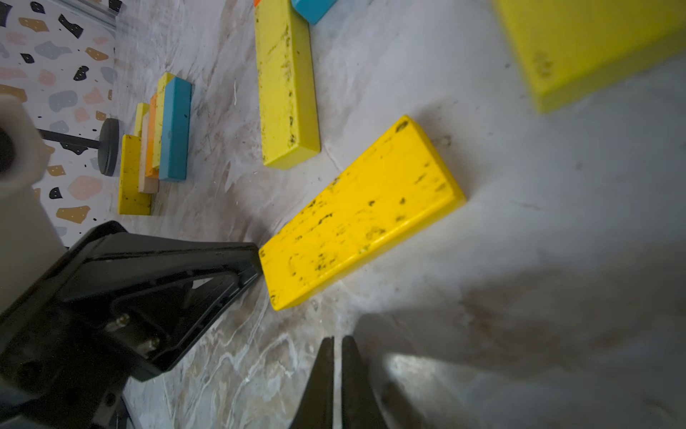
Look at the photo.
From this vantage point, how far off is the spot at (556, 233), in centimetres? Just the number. 6.1
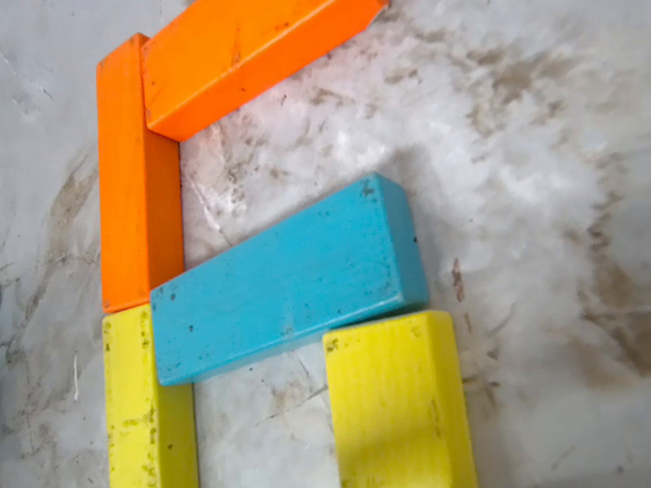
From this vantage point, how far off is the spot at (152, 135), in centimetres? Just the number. 16.6
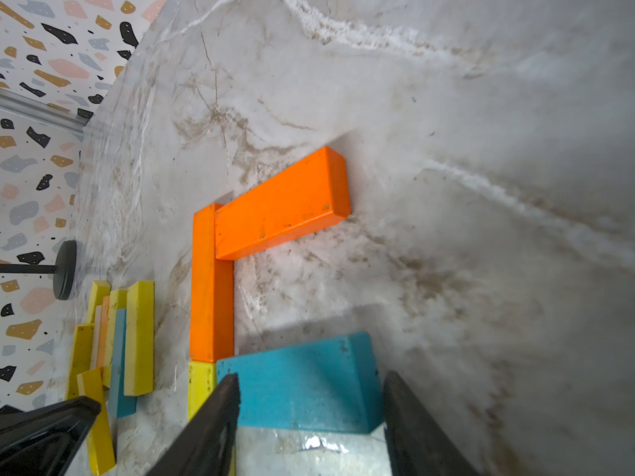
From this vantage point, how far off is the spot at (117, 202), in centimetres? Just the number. 37.0
